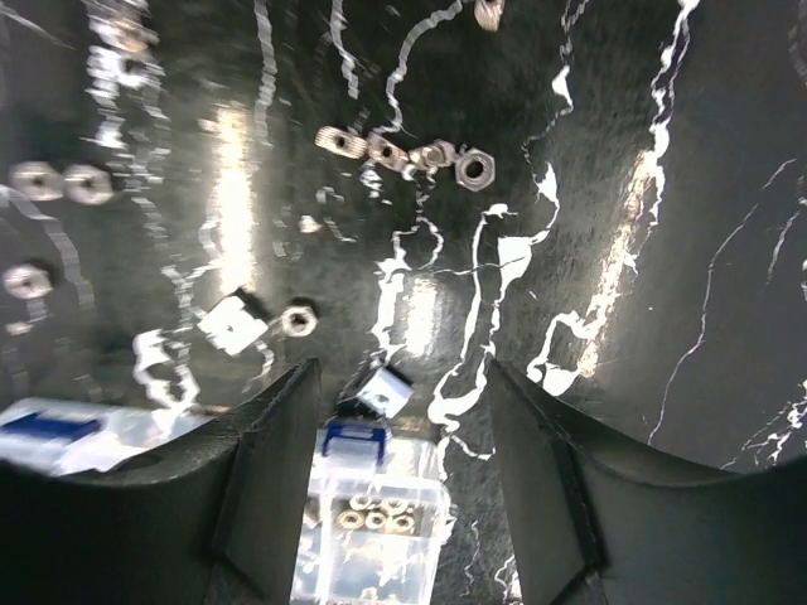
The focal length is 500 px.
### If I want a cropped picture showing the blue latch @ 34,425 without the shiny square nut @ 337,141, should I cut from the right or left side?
right

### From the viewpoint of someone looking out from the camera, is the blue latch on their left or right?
left

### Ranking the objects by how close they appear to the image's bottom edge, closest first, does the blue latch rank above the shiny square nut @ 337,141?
yes

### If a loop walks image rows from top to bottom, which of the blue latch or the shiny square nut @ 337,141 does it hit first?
the shiny square nut

